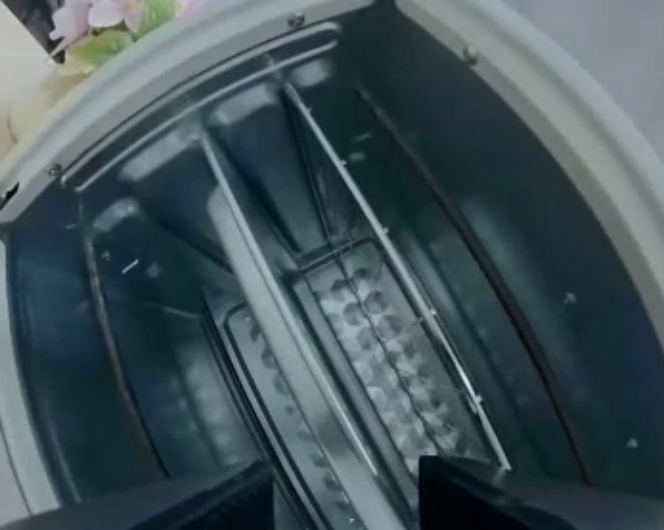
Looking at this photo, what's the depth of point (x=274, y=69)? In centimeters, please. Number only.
12.0
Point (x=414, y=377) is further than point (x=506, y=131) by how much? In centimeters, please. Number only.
18.5
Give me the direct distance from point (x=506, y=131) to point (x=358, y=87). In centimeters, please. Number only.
8.4
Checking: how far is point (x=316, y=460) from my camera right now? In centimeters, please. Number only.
25.6
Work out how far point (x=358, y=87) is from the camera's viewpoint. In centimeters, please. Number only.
14.6
